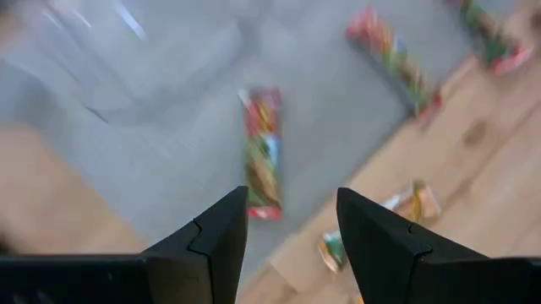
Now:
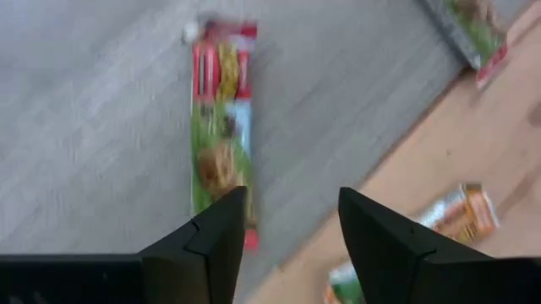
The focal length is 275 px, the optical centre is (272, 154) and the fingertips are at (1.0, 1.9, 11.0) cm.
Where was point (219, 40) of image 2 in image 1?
[259, 101]
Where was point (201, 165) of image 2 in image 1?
[249, 169]
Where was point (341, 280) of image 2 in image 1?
[331, 240]
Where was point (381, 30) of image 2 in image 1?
[353, 89]
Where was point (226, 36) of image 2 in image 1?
[263, 99]
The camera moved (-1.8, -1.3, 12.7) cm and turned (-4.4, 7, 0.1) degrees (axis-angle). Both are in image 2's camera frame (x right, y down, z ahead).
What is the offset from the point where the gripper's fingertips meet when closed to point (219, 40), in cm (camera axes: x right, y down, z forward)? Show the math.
Same point in image 1: (259, 101)
Lens distortion: small
Corrected for the turn = (259, 101) rotated by (4.4, -7, -0.1) degrees = (224, 78)
Parallax in y = 78 - 40 = 38 px
Pixels from centre = 78 - 154 = -76 px
Depth = (focal length * move down - pixels from centre * move ahead) / parallax = (275 * (-1.3) - (-76) * 12.7) / 38 = (-357.5 - (-965.2)) / 38 = 607.7 / 38 = 16.0 cm
Right of the camera = (x - centre x) * depth / focal length = (219 - 272) * 16.0 / 275 = -3.1 cm
Down from the camera = (y - centre y) * depth / focal length = (40 - 154) * 16.0 / 275 = -6.6 cm
Offset = (right, down, depth) - fingertips = (-3.1, -6.6, 16.0) - (1.0, 1.9, 11.0) = (-4.1, -8.5, 5.0) cm
Between the fingers? no
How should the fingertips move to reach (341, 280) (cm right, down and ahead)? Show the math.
Same point in image 1: (331, 240)
Lens distortion: small
Corrected for the turn = (331, 240) rotated by (4.4, -7, -0.1) degrees = (296, 216)
Parallax in y = 216 - 280 = -64 px
Pixels from centre = 216 - 154 = 62 px
Depth = (focal length * move down - pixels from centre * move ahead) / parallax = (275 * (-1.3) - 62 * 12.7) / (-64) = (-357.5 - 787.4) / (-64) = -1144.9 / (-64) = 17.9 cm
Right of the camera = (x - centre x) * depth / focal length = (341 - 272) * 17.9 / 275 = 4.5 cm
Down from the camera = (y - centre y) * depth / focal length = (280 - 154) * 17.9 / 275 = 8.2 cm
Offset = (right, down, depth) - fingertips = (4.5, 8.2, 17.9) - (1.0, 1.9, 11.0) = (3.5, 6.3, 6.9) cm
Between the fingers? no
